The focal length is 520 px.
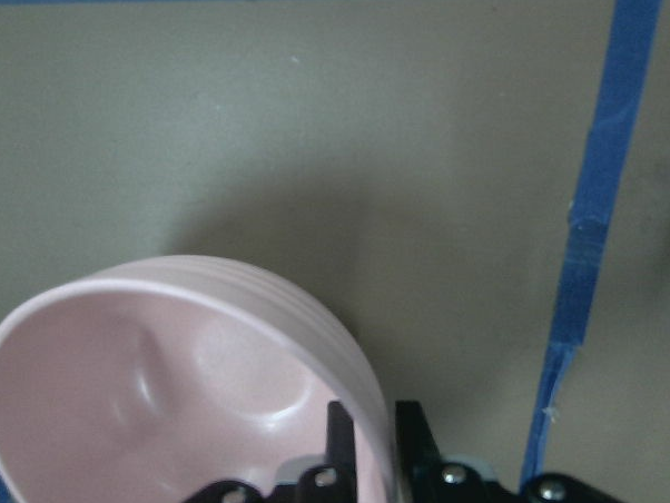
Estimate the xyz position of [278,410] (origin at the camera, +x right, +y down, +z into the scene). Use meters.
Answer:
(-0.020, 0.057, 0.186)

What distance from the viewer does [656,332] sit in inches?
5.93

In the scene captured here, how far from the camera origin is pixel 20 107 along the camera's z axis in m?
0.172

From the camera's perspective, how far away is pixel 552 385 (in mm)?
165

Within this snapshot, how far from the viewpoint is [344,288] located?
0.555ft

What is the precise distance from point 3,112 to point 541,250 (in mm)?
180

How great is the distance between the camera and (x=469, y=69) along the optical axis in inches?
5.33

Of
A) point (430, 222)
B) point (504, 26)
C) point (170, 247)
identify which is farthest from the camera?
point (170, 247)

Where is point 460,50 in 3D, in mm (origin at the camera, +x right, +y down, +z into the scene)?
(33, -52, 134)

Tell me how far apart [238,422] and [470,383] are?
3.32 inches

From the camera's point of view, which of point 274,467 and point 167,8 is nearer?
point 167,8

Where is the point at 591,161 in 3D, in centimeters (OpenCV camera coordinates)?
(6.8, -2.4, 13.7)

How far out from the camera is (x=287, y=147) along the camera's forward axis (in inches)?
6.11

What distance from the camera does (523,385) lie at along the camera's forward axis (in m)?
0.167

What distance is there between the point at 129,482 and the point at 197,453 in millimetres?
24

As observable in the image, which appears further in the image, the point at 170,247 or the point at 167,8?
the point at 170,247

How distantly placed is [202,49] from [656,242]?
0.455 feet

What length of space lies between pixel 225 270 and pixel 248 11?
2.85 inches

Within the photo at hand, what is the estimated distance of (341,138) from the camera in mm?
150

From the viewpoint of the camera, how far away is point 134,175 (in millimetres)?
171

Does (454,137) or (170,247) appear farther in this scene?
(170,247)

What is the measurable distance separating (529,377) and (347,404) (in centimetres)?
7.3

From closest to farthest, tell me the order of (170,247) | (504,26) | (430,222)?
(504,26) → (430,222) → (170,247)
